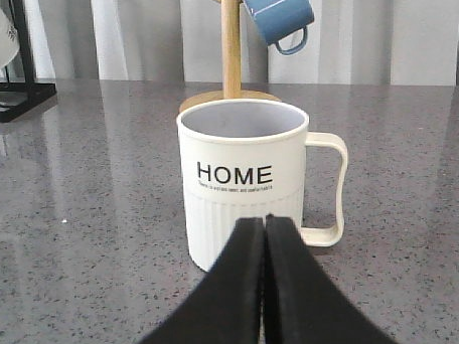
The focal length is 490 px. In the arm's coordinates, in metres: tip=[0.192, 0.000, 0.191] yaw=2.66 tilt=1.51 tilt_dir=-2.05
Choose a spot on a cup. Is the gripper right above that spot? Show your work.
Cup: pixel (243, 190)
Where the gripper would land: below the image
Offset right in the image ≈ -0.014 m
Offset up in the image ≈ 0.154 m
Image right, in the arm's axes = (cos(yaw), sin(yaw)) = (cos(2.66), sin(2.66)) = (-0.886, 0.463)
Image up, in the arm's axes = (-sin(yaw), cos(yaw)) = (-0.463, -0.886)
Move = offset right * image right + offset up * image up = -0.014 * (-0.886, 0.463) + 0.154 * (-0.463, -0.886) = (-0.059, -0.143) m
New position = tip + move = (0.192, 0.000) + (-0.059, -0.143) = (0.133, -0.143) m
Distance to move = sqrt((-0.059)^2 + (-0.143)^2) = 0.155 m
Lined up (within 0.02 m)? 0.155 >= 0.02, so no
